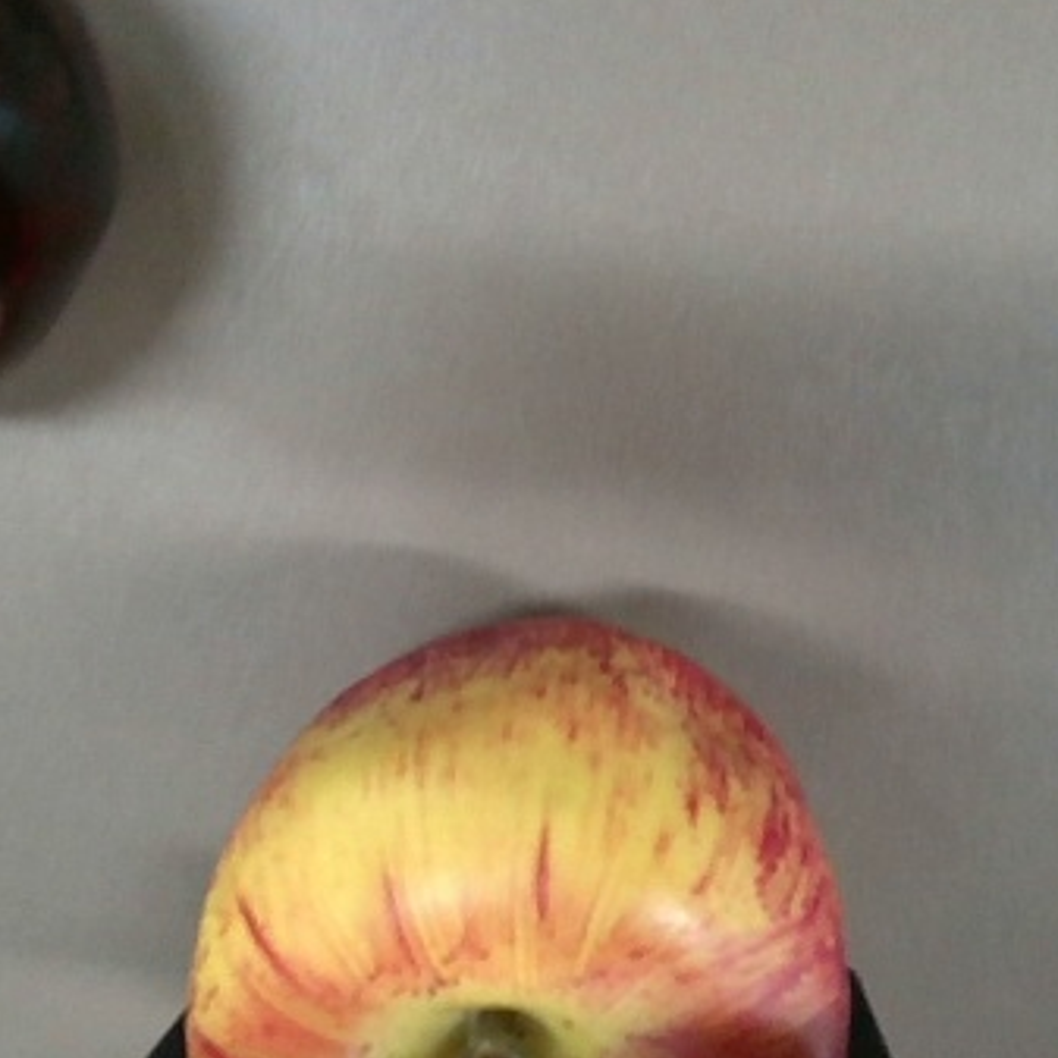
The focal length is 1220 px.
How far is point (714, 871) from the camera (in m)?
0.113
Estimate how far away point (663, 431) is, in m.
0.167
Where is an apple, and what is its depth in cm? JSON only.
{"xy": [519, 993], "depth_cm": 11.2}
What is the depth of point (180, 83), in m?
0.153
